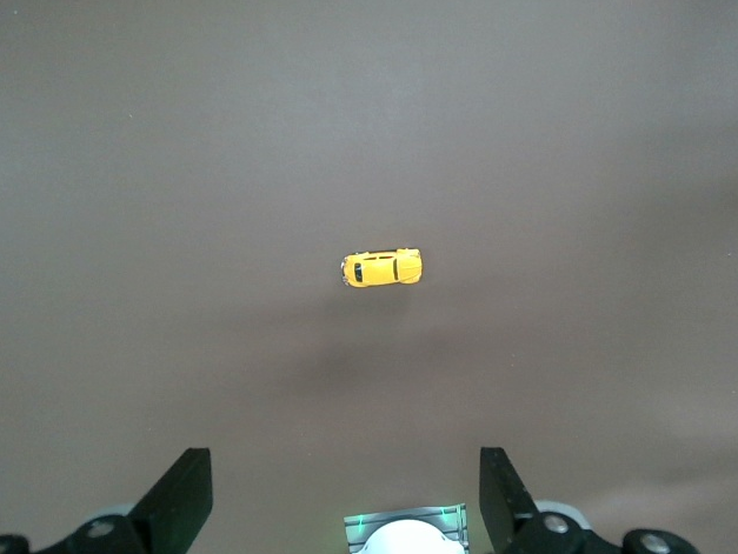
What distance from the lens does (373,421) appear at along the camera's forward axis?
2.242 ft

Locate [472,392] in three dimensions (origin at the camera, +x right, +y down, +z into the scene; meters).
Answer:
(0.155, 0.173, 0.677)

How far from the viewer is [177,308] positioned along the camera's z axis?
641 mm

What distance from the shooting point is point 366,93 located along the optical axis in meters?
0.59

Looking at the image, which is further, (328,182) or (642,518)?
(642,518)

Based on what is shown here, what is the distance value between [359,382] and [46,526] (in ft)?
1.78

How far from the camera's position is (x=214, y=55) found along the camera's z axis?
0.57 m

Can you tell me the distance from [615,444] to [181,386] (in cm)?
66.7

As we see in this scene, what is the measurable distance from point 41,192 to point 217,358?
1.042 ft

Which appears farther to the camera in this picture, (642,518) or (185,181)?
(642,518)

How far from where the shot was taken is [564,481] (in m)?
0.71

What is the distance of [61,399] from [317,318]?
0.40 m

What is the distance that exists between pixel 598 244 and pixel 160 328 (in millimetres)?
629

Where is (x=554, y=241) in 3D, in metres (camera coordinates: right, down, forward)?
(0.260, -0.049, 0.633)

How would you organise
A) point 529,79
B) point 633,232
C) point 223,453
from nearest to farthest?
point 529,79 → point 633,232 → point 223,453

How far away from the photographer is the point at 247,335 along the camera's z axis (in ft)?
2.14

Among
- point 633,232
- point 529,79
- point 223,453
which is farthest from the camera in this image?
point 223,453

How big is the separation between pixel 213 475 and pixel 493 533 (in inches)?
26.48

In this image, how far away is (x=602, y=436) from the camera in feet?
2.29

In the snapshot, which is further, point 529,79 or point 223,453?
point 223,453

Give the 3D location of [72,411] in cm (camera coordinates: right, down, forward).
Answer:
(-43.6, 19.8, 66.9)

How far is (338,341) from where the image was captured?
65.7 cm

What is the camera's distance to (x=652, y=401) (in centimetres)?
68.7
